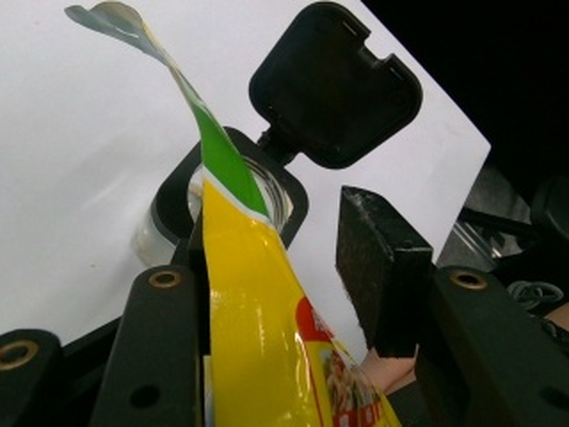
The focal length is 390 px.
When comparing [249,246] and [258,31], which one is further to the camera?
[258,31]

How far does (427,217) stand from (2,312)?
0.36 m

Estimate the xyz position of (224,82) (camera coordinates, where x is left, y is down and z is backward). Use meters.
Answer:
(0.051, -0.112, -0.327)

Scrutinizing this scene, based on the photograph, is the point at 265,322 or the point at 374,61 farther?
the point at 374,61

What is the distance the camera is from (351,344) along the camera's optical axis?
31.4cm

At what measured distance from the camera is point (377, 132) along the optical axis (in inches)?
7.92

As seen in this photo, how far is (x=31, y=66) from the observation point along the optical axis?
0.823ft

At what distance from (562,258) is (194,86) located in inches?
15.06

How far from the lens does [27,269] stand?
21.7 cm

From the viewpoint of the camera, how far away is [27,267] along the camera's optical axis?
217mm

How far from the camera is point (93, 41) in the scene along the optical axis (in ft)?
0.91

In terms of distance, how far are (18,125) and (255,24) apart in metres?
0.23

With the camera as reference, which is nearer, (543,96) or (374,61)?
(374,61)

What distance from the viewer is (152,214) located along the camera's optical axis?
0.20 meters

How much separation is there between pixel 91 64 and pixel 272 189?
6.83 inches

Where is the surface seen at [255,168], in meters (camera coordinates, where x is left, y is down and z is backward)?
(0.017, -0.026, -0.223)

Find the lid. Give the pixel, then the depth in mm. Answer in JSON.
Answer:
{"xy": [333, 84], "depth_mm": 191}

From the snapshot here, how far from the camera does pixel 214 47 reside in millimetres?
333

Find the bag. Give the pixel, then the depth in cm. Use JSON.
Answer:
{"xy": [249, 294], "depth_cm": 7.9}
